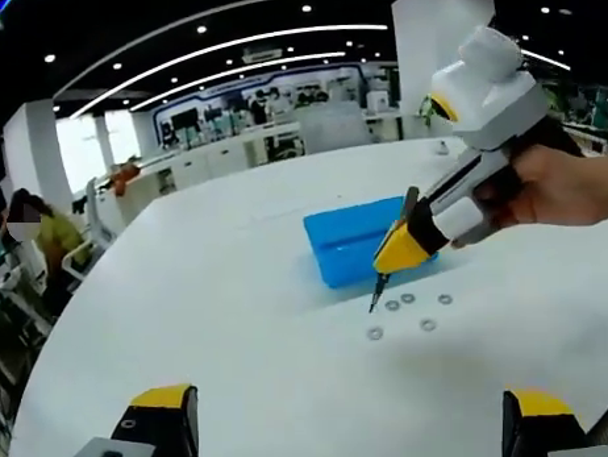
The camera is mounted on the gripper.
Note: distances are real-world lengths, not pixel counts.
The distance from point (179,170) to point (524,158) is 2.902 metres.
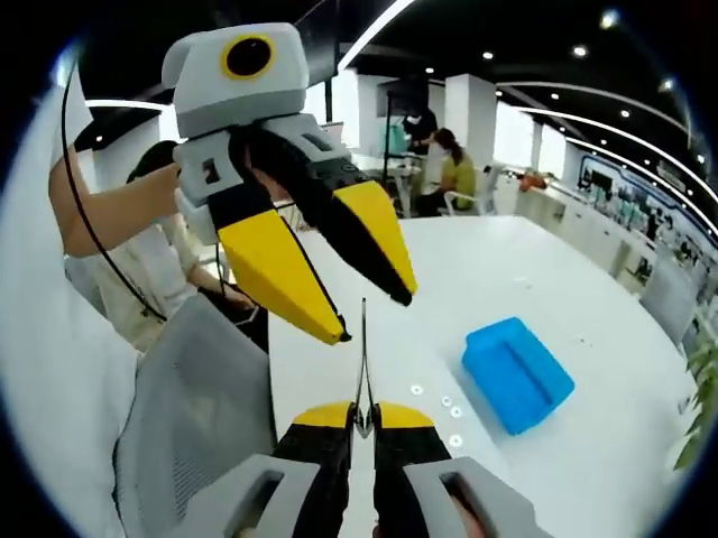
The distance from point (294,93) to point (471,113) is 4.450 metres.
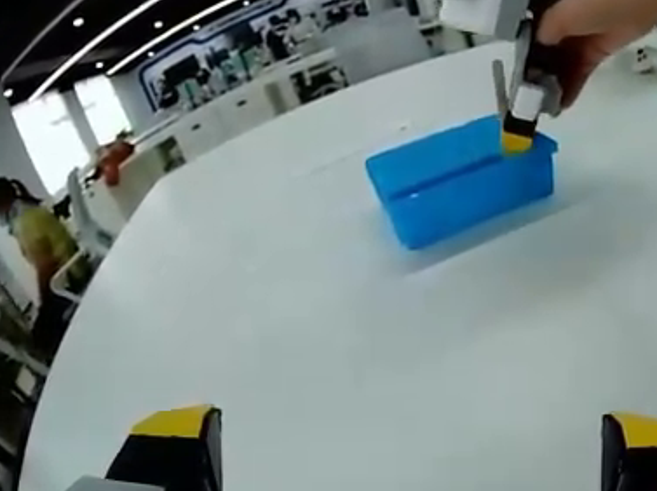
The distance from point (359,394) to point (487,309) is 0.107 metres.
